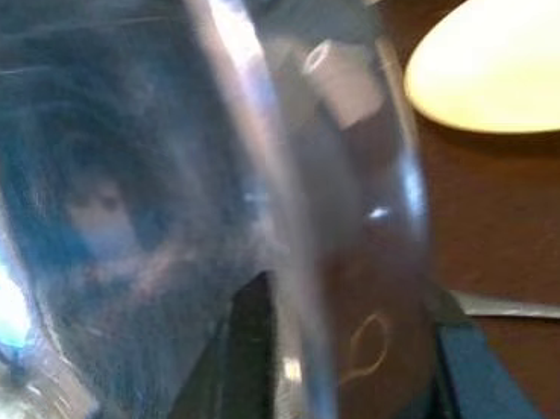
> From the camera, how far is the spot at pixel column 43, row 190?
The camera is 5.7 inches from the spot at pixel column 43, row 190.
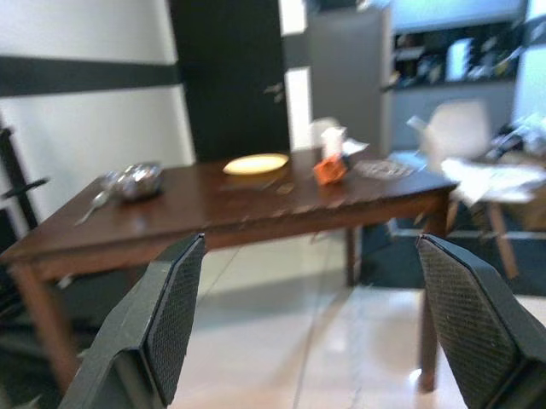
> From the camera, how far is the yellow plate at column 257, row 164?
The camera is 44.1 inches from the yellow plate at column 257, row 164.
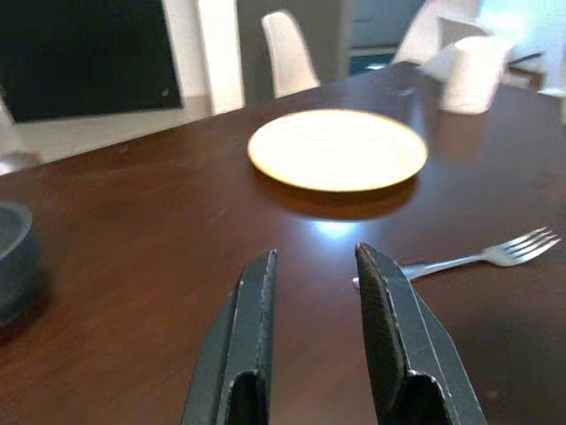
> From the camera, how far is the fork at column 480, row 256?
The camera is 11.0 inches from the fork at column 480, row 256.
